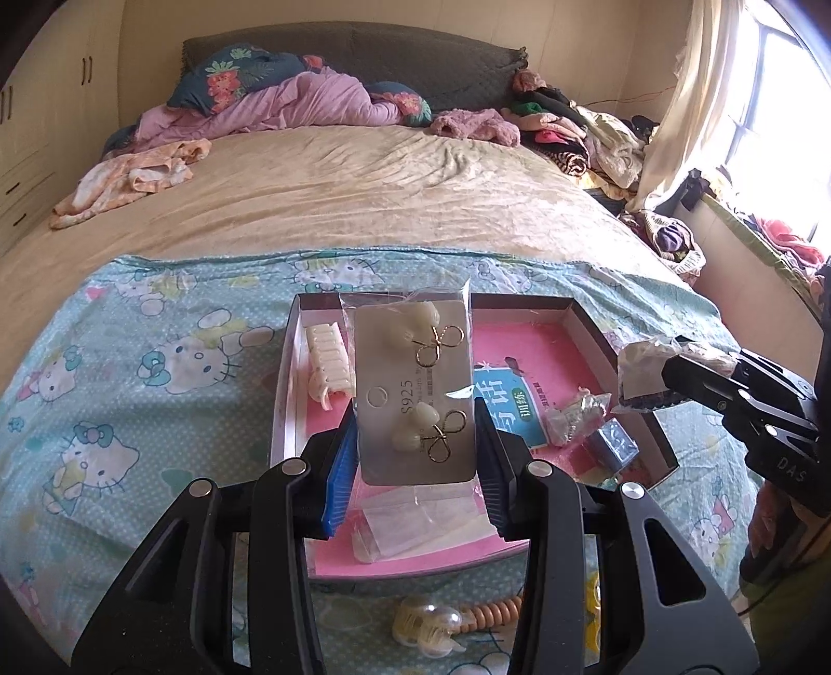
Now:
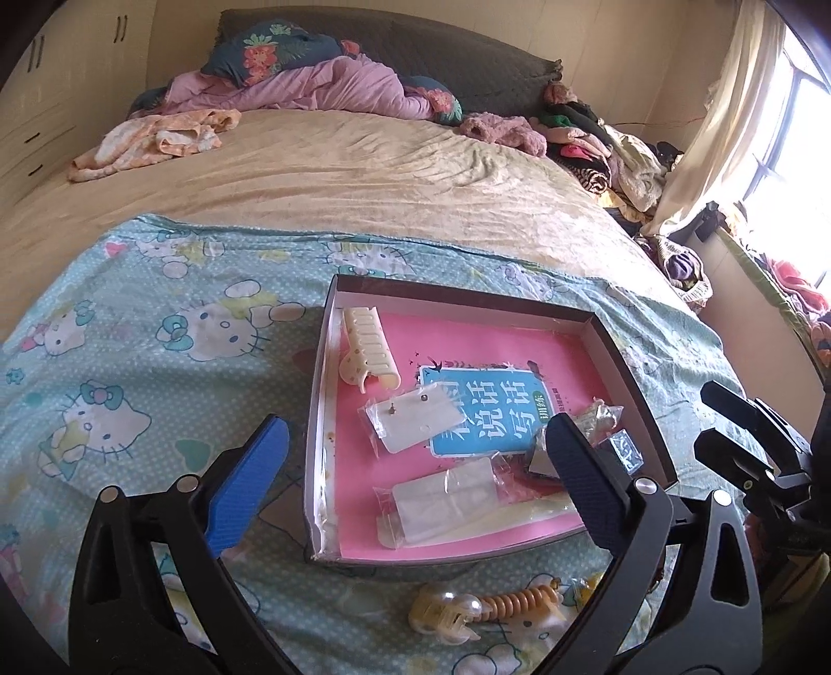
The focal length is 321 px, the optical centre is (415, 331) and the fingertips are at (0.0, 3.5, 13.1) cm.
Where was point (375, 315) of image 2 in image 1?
[336, 331]
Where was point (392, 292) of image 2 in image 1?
[356, 304]
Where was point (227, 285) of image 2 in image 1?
[200, 317]
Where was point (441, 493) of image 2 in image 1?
[412, 504]
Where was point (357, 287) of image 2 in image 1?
[320, 304]
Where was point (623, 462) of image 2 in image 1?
[615, 453]
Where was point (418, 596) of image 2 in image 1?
[399, 609]
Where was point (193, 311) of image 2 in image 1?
[170, 346]
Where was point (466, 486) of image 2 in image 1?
[439, 495]
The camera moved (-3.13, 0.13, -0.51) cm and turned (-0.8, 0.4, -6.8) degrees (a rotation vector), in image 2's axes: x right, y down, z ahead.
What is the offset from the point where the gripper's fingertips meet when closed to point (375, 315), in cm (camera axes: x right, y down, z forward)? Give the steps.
Match in image 1: (336, 331)
Lens distortion: small
With the camera's turn undone = (336, 331) rotated by (0.8, -0.4, 6.8) degrees = (334, 317)
Disparity in x = 334 - 375 = -41 px
Pixels from centre = 334 - 415 = -81 px
Depth = (focal length * move right - pixels from centre * move ahead) / disparity = (321 * (-3.13) - (-81) * (-0.51)) / (-41) = (-1004.73 - 41.31) / (-41) = -1046.04 / (-41) = 25.5 cm
Right of the camera = (x - centre x) * depth / focal length = (375 - 415) * 25.5 / 321 = -3.2 cm
Down from the camera = (y - centre y) * depth / focal length = (315 - 331) * 25.5 / 321 = -1.3 cm
From the fingertips = (right, down, depth) - fingertips = (-3.2, -1.3, 25.5) - (0.0, 3.5, 13.1) = (-3.2, -4.8, 12.4) cm
Would the fingertips close on that exact spot? no
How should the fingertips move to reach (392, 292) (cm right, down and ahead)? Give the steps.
Match in image 1: (356, 304)
Lens distortion: small
With the camera's turn undone = (356, 304) rotated by (0.8, -0.4, 6.8) degrees = (357, 293)
Disparity in x = 357 - 392 = -35 px
Pixels from centre = 357 - 415 = -58 px
Depth = (focal length * move right - pixels from centre * move ahead) / disparity = (321 * (-3.13) - (-58) * (-0.51)) / (-35) = (-1004.73 - 29.58) / (-35) = -1034.31 / (-35) = 29.6 cm
Right of the camera = (x - centre x) * depth / focal length = (392 - 415) * 29.6 / 321 = -2.1 cm
Down from the camera = (y - centre y) * depth / focal length = (292 - 331) * 29.6 / 321 = -3.6 cm
From the fingertips = (right, down, depth) - fingertips = (-2.1, -3.6, 29.6) - (0.0, 3.5, 13.1) = (-2.1, -7.1, 16.5) cm
Would the fingertips close on that exact spot? no
